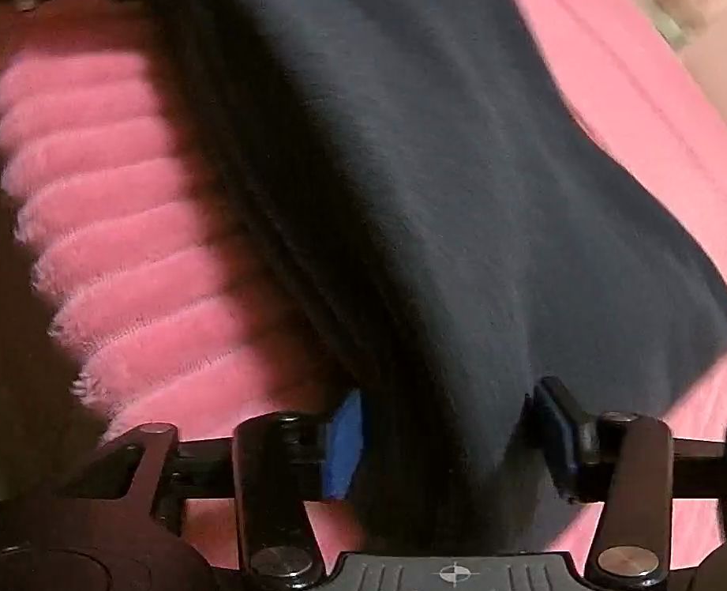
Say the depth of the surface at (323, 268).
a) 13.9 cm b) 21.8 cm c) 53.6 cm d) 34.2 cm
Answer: a
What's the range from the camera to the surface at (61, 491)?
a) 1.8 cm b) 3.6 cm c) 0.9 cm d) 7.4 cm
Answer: d
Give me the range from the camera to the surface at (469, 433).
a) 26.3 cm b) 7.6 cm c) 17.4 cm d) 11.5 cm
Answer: d
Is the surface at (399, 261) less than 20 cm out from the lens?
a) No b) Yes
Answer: b
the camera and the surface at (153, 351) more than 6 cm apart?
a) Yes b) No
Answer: a
